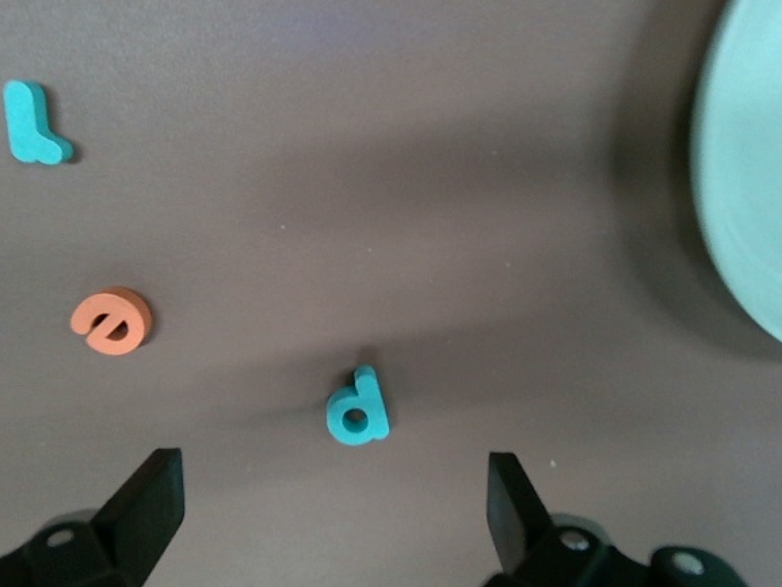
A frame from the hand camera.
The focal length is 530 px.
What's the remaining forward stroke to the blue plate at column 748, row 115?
I'd say 2.7cm.
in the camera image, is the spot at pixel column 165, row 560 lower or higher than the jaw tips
The spot at pixel column 165, row 560 is lower in the camera image.
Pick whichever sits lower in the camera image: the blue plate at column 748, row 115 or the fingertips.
In the camera image, the fingertips appear lower than the blue plate at column 748, row 115.
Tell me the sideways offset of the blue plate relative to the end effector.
Best guess: 14.0cm to the right.
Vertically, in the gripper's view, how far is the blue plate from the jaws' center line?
Offset is 11.1cm up.
